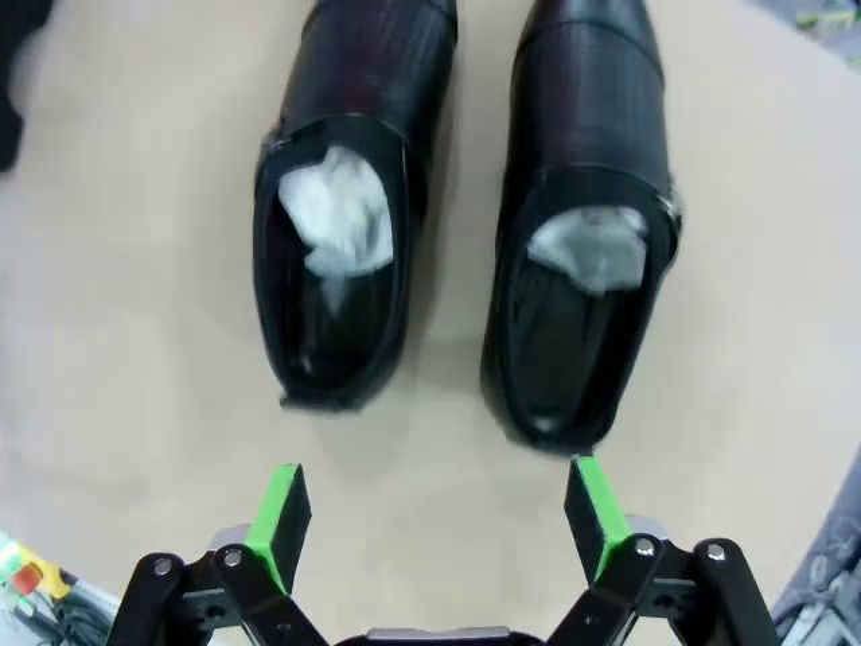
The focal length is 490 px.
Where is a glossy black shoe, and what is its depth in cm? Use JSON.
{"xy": [371, 70], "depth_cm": 18.5}
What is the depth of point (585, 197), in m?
0.174
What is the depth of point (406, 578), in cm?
32.6
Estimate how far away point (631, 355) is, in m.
0.204
